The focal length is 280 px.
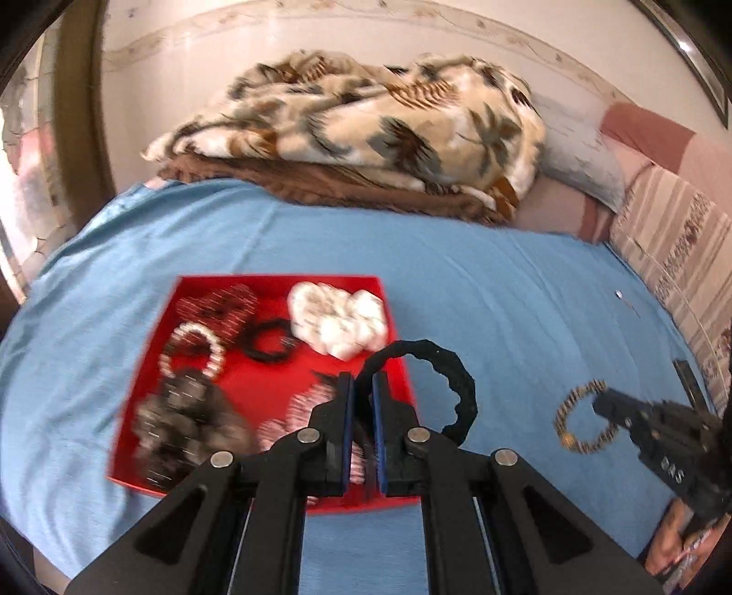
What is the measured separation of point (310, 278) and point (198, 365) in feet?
0.487

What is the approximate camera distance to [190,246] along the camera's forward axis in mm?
376

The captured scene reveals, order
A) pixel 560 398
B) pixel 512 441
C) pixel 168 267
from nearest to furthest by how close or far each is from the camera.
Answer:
pixel 512 441 → pixel 560 398 → pixel 168 267

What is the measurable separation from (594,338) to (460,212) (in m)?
0.368

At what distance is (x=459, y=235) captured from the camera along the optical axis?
49.0 cm

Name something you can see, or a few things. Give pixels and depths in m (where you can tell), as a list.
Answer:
- red tray (259, 391): 0.225 m
- pillow (577, 151): 0.460 m
- striped cushion (677, 243)
- leopard-print scrunchie (568, 405)
- black scrunchie (451, 371): 0.114 m
- folded patterned blanket (366, 124): 0.433 m

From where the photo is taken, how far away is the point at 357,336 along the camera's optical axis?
0.255 m

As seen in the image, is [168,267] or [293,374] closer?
[293,374]

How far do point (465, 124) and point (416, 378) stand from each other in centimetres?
46.8

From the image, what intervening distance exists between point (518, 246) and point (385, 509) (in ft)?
1.722

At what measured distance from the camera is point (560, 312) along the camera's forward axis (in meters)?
0.361

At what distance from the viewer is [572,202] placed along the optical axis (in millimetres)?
556

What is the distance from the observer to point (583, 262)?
0.502 meters

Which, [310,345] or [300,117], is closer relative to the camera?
[310,345]

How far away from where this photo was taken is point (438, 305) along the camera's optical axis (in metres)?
0.342

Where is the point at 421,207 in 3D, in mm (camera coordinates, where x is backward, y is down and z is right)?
(-536, -201, 116)

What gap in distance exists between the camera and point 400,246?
0.436 metres

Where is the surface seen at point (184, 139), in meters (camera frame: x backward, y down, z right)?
(-0.493, -0.408, -0.440)
